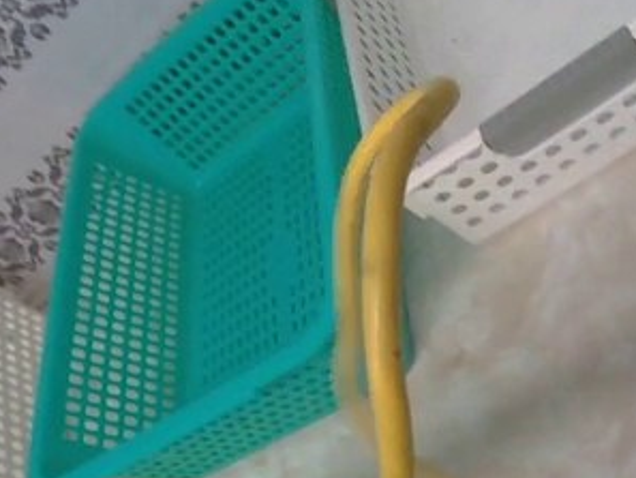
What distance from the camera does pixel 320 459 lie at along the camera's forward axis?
0.49 metres

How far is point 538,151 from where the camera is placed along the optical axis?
42.5cm

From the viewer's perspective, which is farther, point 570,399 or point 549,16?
point 549,16

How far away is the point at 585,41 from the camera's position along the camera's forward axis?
49.9cm

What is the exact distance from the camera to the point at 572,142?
0.43 metres

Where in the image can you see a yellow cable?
(384, 337)

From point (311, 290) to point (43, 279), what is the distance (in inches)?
14.96

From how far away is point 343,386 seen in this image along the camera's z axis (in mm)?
466

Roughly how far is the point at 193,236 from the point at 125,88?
0.13 m

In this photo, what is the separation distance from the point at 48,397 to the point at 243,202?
223 millimetres

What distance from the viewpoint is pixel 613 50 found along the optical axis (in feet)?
1.23

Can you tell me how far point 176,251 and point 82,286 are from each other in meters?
0.10

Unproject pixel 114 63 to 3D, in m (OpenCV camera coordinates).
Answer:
(-0.163, -0.139, 0.696)

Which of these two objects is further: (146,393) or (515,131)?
(146,393)

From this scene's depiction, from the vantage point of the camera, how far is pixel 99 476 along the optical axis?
45.8 centimetres

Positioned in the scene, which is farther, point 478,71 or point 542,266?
point 478,71

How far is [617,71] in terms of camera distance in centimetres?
38.2

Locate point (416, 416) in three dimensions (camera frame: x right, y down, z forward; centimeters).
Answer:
(5.5, 9.9, 46.0)
